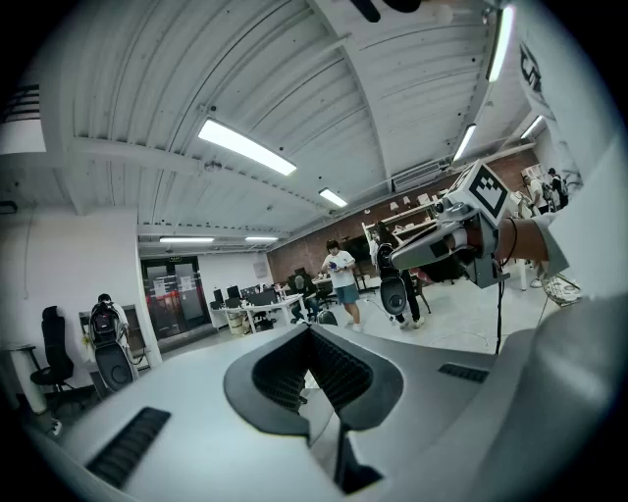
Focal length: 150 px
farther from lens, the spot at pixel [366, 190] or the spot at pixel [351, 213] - the spot at pixel [351, 213]
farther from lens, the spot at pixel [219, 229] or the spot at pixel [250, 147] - the spot at pixel [219, 229]
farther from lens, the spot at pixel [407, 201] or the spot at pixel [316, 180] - the spot at pixel [407, 201]
